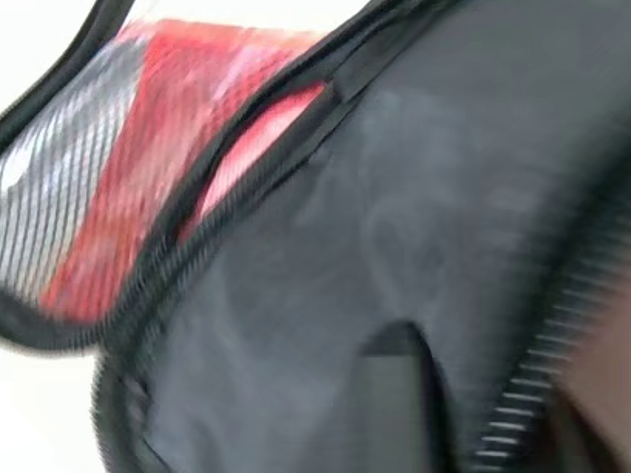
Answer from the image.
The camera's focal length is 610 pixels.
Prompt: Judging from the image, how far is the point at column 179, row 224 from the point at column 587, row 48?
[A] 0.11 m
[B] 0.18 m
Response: [A]

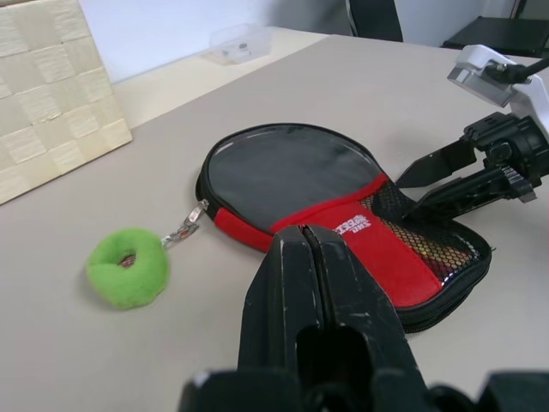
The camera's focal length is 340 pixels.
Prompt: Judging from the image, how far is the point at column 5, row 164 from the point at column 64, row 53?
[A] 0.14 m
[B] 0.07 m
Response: [A]

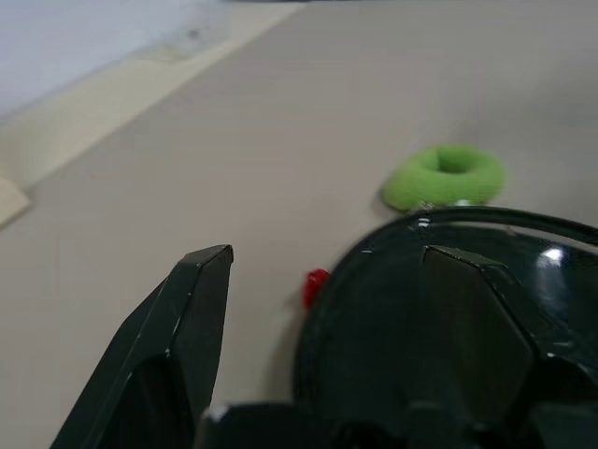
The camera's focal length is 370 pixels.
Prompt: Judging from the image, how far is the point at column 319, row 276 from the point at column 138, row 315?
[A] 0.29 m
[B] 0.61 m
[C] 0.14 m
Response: [C]

